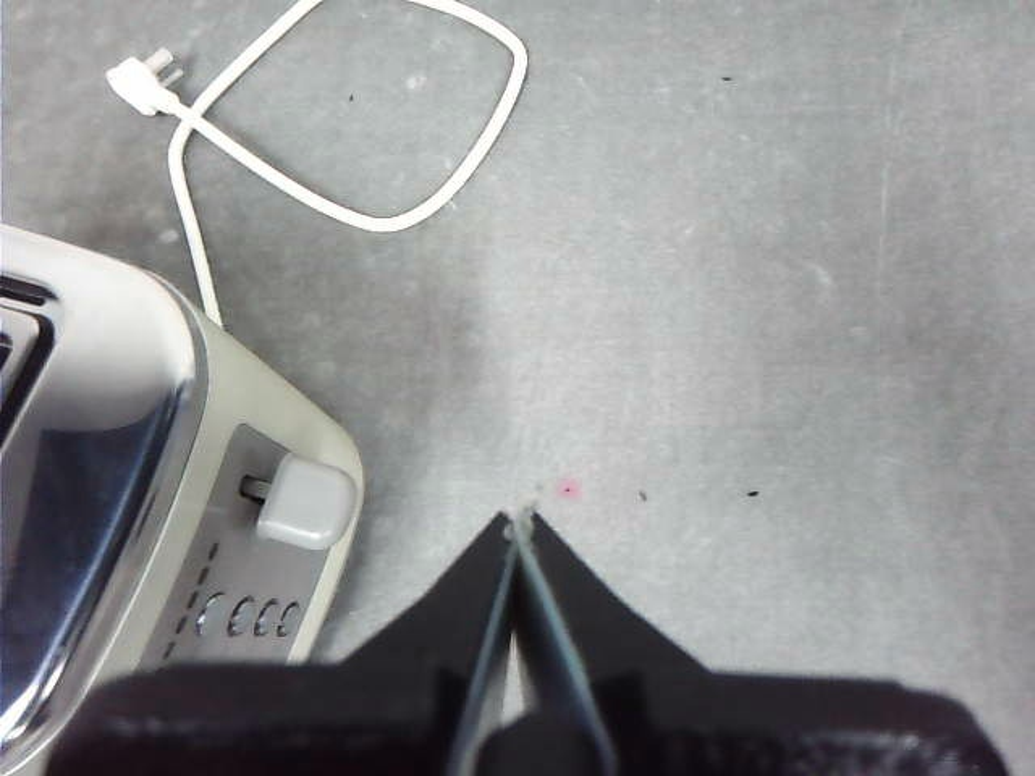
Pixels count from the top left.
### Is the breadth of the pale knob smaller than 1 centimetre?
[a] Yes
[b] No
[b] No

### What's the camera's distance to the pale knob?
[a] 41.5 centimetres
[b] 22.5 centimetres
[b] 22.5 centimetres

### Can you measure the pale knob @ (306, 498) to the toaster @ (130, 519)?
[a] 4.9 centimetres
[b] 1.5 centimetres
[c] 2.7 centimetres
[a] 4.9 centimetres

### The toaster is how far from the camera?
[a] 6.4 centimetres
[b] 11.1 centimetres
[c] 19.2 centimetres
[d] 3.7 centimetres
[c] 19.2 centimetres

